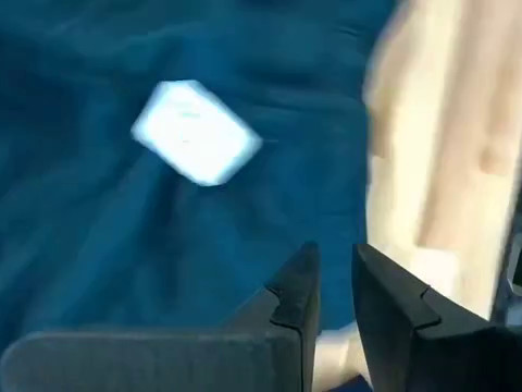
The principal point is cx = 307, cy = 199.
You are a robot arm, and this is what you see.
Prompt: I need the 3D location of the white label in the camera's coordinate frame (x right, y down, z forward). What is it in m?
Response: (-0.065, -0.039, 0.190)

